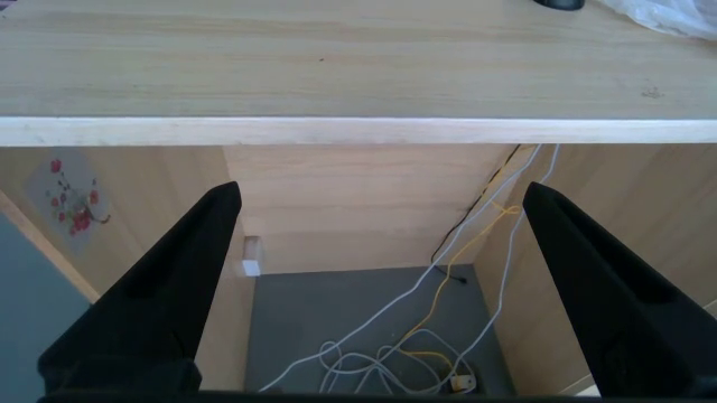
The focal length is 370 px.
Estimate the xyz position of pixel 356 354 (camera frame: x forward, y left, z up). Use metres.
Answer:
(1.029, 0.000, -0.408)

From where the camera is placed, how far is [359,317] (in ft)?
3.589

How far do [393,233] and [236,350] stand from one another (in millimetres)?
518

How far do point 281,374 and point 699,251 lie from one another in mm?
924

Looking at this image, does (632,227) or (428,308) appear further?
(428,308)

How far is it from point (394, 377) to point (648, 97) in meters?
0.932

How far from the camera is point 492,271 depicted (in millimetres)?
1097

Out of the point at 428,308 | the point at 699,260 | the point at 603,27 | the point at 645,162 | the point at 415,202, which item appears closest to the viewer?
the point at 603,27

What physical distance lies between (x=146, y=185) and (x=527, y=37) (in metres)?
0.421

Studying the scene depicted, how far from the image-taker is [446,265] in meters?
1.215

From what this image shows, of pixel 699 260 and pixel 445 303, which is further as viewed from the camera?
pixel 445 303

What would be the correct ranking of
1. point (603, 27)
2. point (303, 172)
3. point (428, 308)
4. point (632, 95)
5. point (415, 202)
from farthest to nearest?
point (428, 308) → point (415, 202) → point (303, 172) → point (603, 27) → point (632, 95)

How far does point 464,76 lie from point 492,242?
0.929 metres

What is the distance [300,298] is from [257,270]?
0.648ft

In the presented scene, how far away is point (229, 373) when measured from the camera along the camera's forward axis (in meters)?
0.822

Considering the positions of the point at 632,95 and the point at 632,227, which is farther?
the point at 632,227

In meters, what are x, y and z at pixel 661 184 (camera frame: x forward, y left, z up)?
(0.580, -0.490, 0.042)

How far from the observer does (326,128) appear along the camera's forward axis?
0.686 ft

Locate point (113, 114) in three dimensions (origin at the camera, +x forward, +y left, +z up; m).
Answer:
(0.198, 0.133, 0.052)

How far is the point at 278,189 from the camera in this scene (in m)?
0.887

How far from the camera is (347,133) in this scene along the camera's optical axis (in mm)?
213

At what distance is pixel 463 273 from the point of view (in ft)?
3.947

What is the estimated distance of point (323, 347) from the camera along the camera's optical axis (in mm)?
1036
